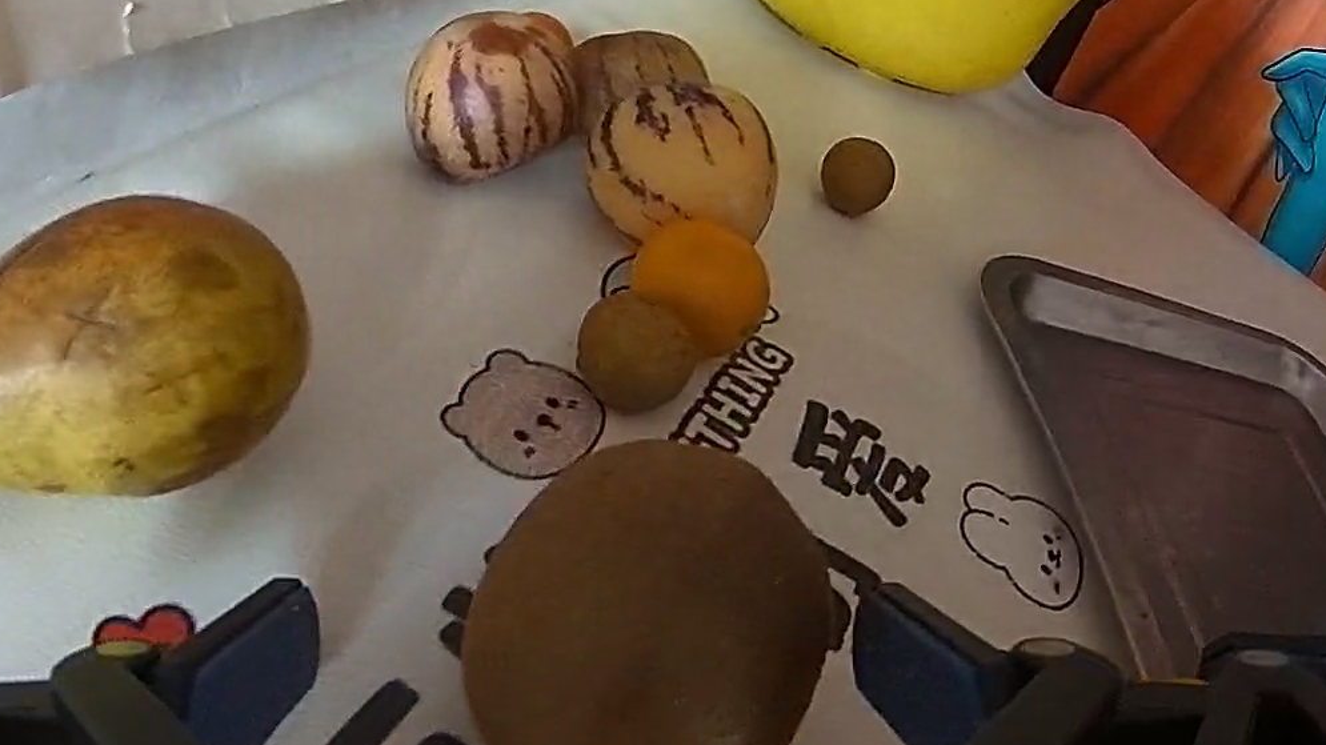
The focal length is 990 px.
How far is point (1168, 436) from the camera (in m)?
0.29
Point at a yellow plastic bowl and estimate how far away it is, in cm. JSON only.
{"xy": [926, 0], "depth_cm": 40.4}
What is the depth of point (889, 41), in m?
0.43
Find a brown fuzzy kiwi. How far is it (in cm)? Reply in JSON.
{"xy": [653, 627], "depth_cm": 13.0}
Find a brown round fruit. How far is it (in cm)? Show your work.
Position in the image: (639, 355)
Edges: (593, 305), (672, 397)
Size in pixels = sqrt((672 - 593)^2 + (397 - 305)^2) = 121 px
Physical size ≈ 2.7 cm
Depth = focal length * physical size / size in pixels = 990 * 2.7 / 121 = 22.1 cm
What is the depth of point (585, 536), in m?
0.14
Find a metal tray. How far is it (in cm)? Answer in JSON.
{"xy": [1238, 493], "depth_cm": 28.1}
